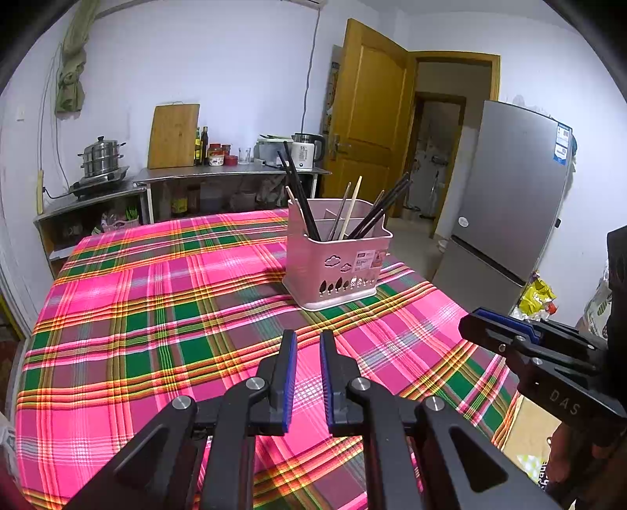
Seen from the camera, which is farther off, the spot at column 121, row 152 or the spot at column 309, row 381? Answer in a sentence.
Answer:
Between the spot at column 121, row 152 and the spot at column 309, row 381, the greater distance from the camera belongs to the spot at column 121, row 152.
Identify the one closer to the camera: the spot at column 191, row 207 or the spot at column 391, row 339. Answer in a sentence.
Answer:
Of the spot at column 191, row 207 and the spot at column 391, row 339, the camera is closer to the spot at column 391, row 339.
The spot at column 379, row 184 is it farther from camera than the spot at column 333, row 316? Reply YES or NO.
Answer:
YES.
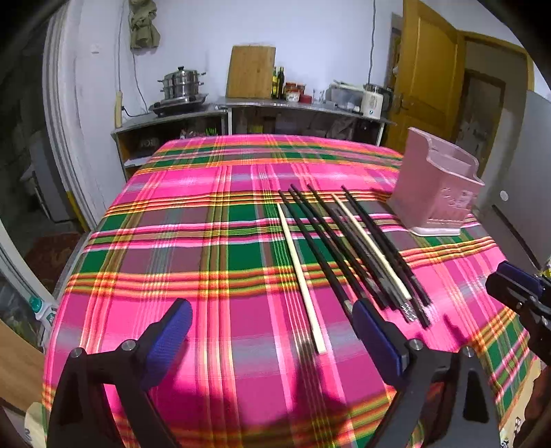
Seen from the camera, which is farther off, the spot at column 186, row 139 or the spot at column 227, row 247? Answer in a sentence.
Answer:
Between the spot at column 186, row 139 and the spot at column 227, row 247, the greater distance from the camera belongs to the spot at column 186, row 139.
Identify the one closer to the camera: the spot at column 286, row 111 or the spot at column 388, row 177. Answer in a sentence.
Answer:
Of the spot at column 286, row 111 and the spot at column 388, row 177, the camera is closer to the spot at column 388, row 177.
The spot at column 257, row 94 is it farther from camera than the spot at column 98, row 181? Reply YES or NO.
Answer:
YES.
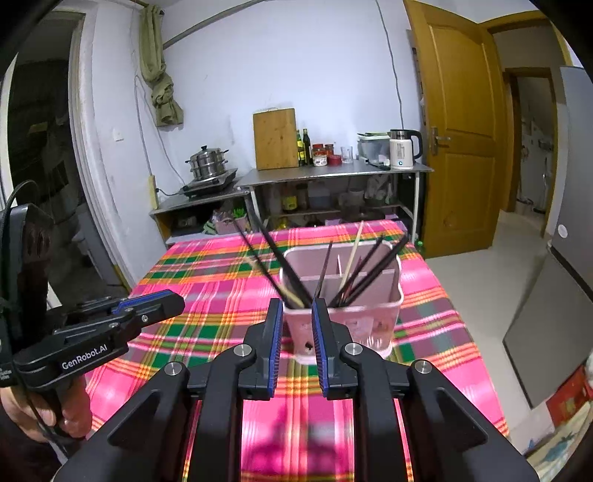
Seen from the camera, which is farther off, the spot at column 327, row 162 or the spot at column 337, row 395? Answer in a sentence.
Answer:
Between the spot at column 327, row 162 and the spot at column 337, row 395, the greater distance from the camera belongs to the spot at column 327, row 162.
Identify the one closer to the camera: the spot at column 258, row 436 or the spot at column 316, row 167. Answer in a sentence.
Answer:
Of the spot at column 258, row 436 and the spot at column 316, row 167, the camera is closer to the spot at column 258, row 436.
